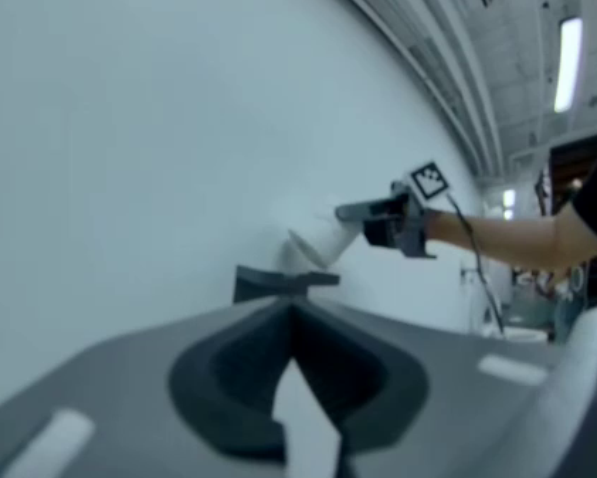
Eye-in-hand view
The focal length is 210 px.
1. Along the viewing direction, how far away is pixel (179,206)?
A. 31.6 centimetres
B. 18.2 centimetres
A
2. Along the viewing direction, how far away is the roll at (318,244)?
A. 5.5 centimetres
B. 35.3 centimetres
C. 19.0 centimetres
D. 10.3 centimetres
B
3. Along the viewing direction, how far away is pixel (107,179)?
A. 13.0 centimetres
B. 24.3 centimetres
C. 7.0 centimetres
B
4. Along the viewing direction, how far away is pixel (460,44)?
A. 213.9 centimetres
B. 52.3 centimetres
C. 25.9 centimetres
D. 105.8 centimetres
D
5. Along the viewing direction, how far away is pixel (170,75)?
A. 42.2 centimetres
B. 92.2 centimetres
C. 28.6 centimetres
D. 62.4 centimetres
C
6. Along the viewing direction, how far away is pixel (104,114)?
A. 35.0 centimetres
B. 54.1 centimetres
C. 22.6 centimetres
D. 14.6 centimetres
C
